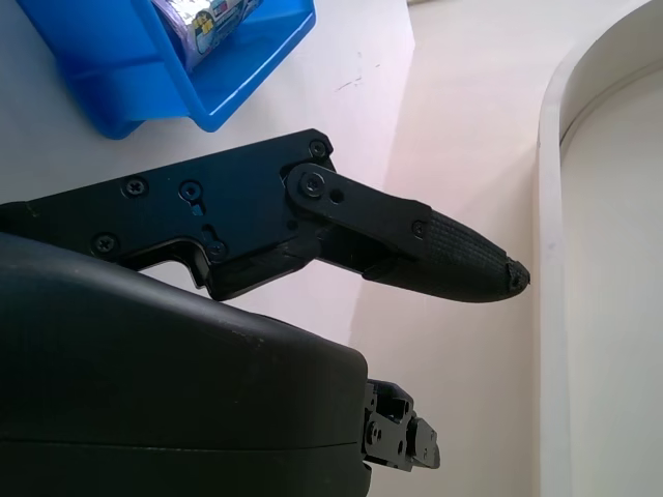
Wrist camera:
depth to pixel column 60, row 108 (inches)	8.1
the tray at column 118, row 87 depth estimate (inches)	7.8
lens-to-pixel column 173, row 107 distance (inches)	7.7
